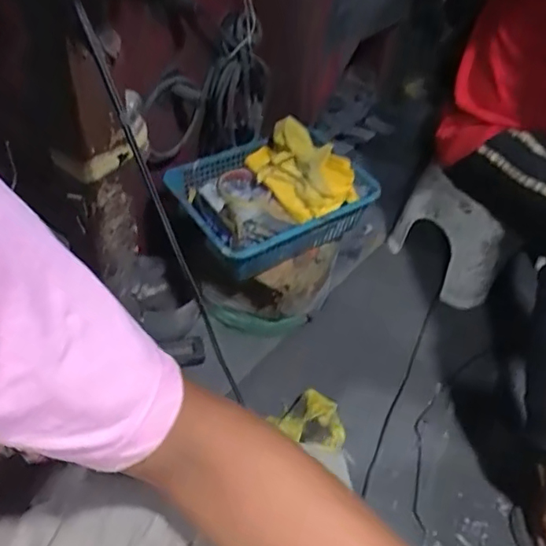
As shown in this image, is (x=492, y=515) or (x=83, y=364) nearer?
(x=83, y=364)

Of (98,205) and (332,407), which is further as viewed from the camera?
(332,407)

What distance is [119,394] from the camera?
29.0cm

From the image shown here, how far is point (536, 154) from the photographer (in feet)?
2.552

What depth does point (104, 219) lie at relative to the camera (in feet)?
1.717

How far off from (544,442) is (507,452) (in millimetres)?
205

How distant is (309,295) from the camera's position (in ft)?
3.316

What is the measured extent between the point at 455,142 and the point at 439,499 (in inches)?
22.90

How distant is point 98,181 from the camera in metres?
0.496

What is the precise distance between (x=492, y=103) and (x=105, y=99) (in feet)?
2.938

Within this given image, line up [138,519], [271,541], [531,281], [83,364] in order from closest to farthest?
[83,364] < [271,541] < [138,519] < [531,281]

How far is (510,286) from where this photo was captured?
104.4 centimetres

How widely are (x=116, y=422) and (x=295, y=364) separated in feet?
2.435

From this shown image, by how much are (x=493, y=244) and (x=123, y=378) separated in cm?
88.6

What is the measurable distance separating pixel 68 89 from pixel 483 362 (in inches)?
32.93

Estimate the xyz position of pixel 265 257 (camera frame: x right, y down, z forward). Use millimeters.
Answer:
(-11, -23, 854)

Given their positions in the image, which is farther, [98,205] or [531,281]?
[531,281]

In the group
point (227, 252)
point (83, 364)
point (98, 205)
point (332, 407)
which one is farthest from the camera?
point (332, 407)

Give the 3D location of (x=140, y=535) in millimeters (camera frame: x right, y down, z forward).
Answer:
(-90, 178, 378)

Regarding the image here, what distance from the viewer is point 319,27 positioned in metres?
1.047

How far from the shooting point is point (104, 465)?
308mm

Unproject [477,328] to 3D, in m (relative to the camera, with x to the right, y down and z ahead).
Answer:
(0.398, 0.108, 1.083)

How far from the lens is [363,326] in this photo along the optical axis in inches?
41.22
